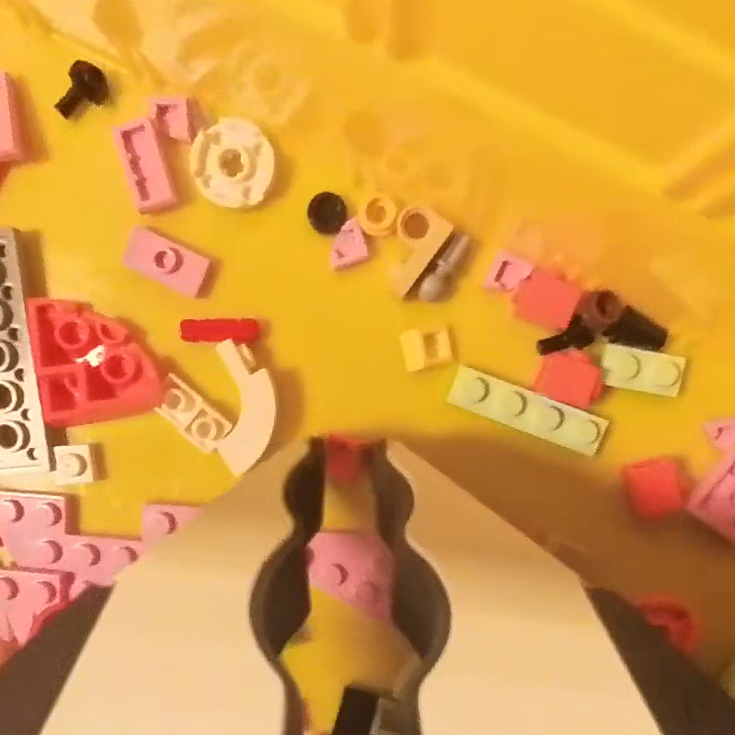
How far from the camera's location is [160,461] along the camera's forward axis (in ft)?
0.504

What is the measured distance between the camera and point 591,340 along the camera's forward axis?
15.2 centimetres

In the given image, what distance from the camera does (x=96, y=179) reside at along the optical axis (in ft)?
0.514

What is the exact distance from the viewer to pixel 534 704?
7.3cm

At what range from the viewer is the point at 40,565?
0.150 m

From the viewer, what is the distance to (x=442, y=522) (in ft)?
0.350

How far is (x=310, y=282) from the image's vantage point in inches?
6.13

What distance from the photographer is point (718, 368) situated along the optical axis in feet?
0.504
